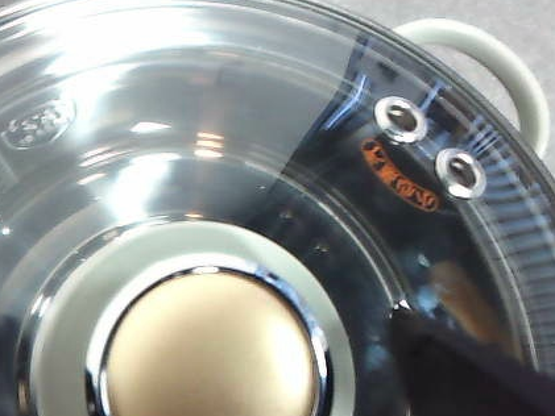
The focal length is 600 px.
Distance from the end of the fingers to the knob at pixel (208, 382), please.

around 24 mm

